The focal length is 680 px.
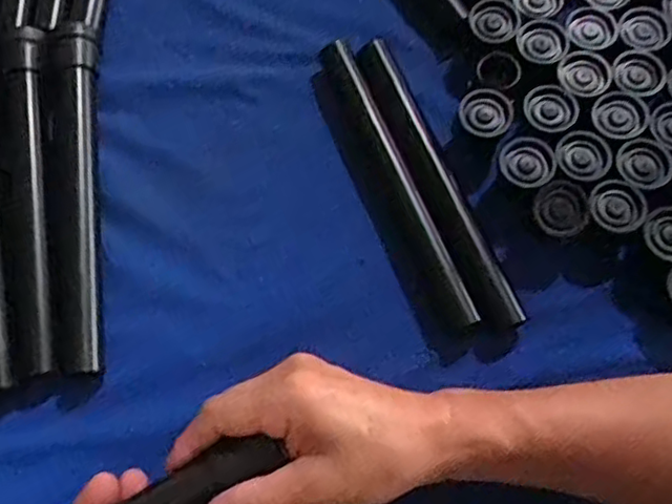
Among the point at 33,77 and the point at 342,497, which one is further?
the point at 33,77

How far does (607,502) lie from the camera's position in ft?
1.22

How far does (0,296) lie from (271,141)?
20.1 cm

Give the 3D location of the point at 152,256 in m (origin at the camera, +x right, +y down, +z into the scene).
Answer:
(-0.120, 0.003, 0.446)

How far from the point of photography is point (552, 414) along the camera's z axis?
35.8 cm

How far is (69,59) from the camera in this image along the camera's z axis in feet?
1.54

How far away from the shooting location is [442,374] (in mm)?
426

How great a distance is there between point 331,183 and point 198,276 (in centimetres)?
10.8

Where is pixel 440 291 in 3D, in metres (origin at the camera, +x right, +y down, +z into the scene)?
(0.065, 0.024, 0.422)

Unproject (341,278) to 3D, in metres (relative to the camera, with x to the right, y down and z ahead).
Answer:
(0.004, 0.017, 0.440)

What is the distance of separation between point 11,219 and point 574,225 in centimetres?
35.7

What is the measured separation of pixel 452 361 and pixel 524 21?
0.23m

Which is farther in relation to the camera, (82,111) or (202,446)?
(82,111)

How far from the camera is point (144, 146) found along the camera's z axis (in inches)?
18.59

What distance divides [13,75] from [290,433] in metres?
0.32

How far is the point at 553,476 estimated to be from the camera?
0.36 meters

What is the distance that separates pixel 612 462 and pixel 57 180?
1.245 feet

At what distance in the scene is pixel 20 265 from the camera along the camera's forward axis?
432 mm

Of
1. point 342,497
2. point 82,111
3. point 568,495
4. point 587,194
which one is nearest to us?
point 342,497

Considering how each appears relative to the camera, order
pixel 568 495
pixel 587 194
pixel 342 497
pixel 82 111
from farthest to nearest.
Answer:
pixel 82 111
pixel 587 194
pixel 568 495
pixel 342 497

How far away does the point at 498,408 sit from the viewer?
35.3 centimetres

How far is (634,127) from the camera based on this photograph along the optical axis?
16.64 inches

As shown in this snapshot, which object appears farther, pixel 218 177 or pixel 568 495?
pixel 218 177
